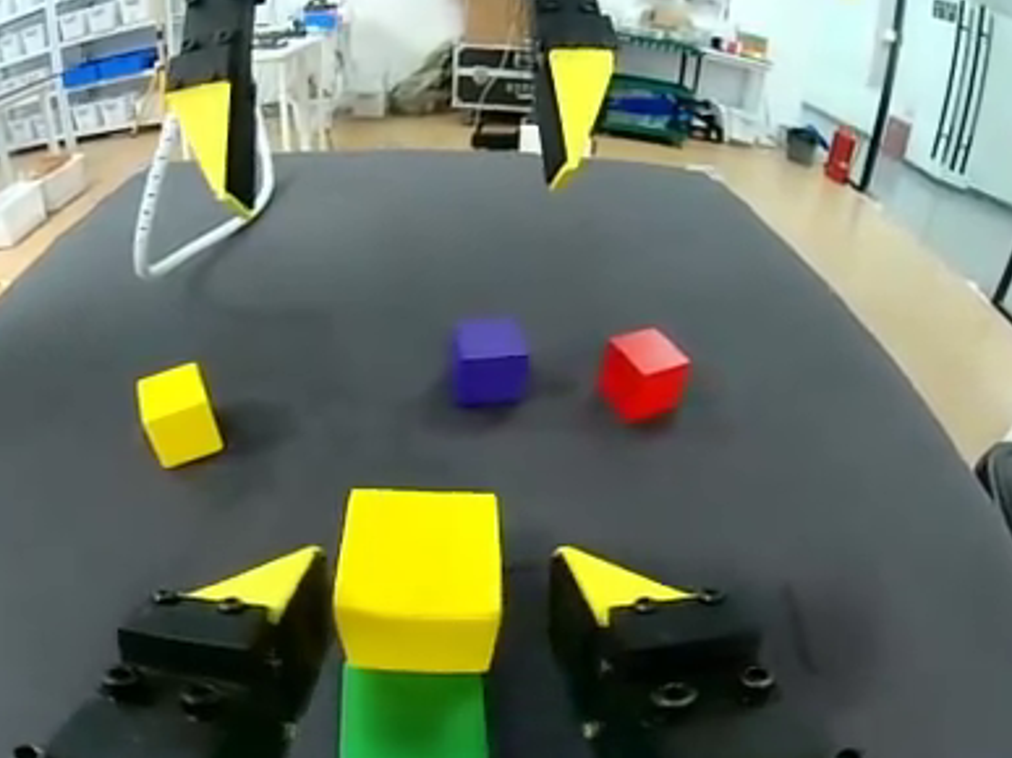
Suppose a depth sensor read the red cube seen at (641, 377) as exactly as far away as the yellow cube seen at (417, 599), and the reading for the yellow cube seen at (417, 599) was accurate. Was the reading for the red cube seen at (641, 377) too low or too high?
Answer: Too low.
Which side of the green cube seen at (417, 727), right or left in the camera view, faces away from the red cube seen at (641, 377)?
Answer: Left.
Which of the red cube seen at (641, 377) or the yellow cube seen at (417, 599) could be slid right, as the camera sees it, without getting any closer to the other?
Answer: The red cube.
If a second camera were placed far out along the first camera's view direction, facing back at it, which object would it see as more distant, the green cube seen at (417, 727) or the purple cube seen at (490, 351)?
Answer: The green cube.
